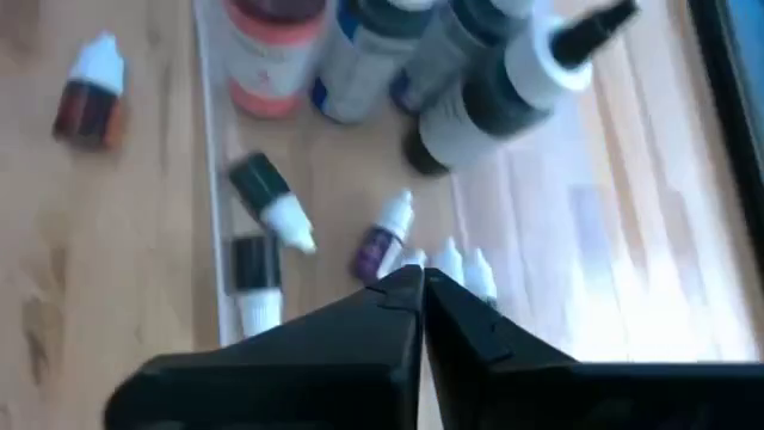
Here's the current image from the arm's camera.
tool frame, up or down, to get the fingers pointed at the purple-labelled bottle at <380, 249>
Down.

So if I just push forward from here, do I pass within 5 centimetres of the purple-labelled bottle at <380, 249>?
Yes.

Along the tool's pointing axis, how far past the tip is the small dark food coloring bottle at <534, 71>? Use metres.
About 0.044 metres.

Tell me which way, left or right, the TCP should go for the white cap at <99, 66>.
Left.

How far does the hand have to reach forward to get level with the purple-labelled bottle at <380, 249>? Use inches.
About 2.8 inches.

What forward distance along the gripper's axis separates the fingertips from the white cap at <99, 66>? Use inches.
About 2.8 inches.

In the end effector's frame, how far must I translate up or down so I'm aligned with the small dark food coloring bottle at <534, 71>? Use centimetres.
5.6 centimetres up.

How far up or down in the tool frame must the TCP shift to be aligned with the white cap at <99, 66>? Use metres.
0.058 metres up.

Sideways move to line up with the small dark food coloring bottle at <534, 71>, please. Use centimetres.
3.9 centimetres to the right.

